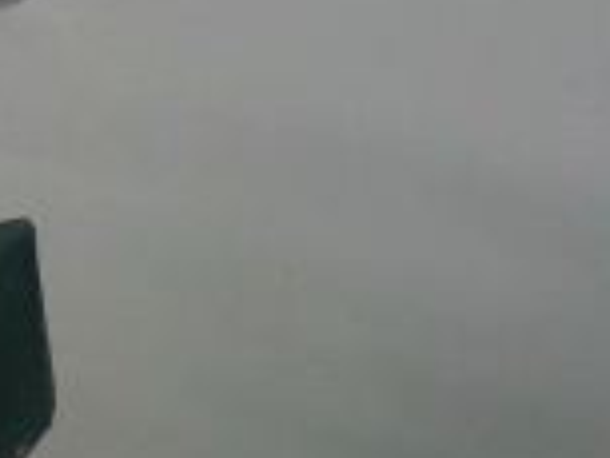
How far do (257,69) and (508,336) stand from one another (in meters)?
0.085

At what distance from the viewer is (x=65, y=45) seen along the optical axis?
214 millimetres

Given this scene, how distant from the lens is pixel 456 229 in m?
0.173

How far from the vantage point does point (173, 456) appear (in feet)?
0.531

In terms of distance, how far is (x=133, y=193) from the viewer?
7.50 inches

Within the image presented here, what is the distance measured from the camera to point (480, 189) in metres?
0.177

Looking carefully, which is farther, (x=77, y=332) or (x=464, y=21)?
(x=464, y=21)

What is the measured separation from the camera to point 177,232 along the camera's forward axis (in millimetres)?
184

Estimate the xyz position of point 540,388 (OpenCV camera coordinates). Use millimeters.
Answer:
(43, 29, 156)

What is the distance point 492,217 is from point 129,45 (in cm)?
9.7

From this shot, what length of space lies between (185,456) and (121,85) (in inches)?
3.50

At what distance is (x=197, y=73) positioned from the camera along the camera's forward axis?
0.666 feet

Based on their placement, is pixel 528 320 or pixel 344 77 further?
pixel 344 77

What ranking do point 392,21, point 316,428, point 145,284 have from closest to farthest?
point 316,428 < point 145,284 < point 392,21

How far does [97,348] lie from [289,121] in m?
0.062

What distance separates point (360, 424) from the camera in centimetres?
15.9

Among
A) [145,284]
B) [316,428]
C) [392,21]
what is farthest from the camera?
[392,21]

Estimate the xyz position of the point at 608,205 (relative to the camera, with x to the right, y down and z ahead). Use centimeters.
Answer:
(6.1, -0.5, 17.0)

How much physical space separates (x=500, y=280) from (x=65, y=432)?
0.087 meters

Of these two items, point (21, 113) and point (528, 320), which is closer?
point (528, 320)

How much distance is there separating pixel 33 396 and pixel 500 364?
0.096 m

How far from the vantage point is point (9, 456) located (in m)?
0.082

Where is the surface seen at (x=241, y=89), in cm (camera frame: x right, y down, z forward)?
(-1.4, -3.2, 19.9)
